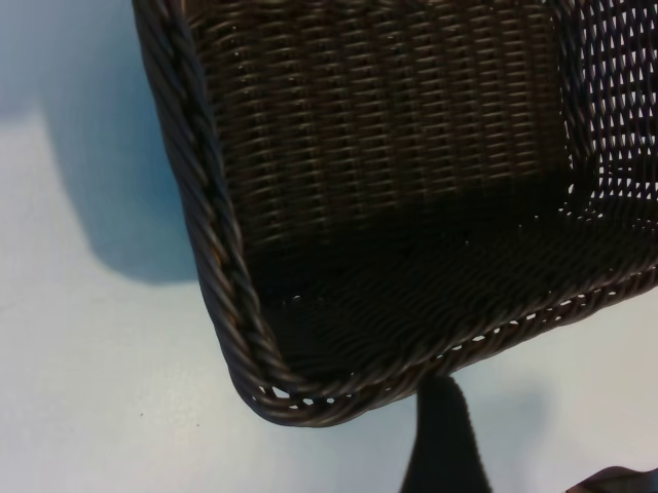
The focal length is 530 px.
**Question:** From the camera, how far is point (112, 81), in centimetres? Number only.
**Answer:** 12.2

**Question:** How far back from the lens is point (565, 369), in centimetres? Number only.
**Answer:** 21.9

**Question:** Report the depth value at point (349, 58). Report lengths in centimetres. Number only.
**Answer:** 14.4

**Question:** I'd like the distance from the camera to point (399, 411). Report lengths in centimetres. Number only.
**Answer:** 17.8

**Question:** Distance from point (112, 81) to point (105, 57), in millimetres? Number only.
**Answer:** 5

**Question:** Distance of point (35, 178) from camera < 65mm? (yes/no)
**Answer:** no

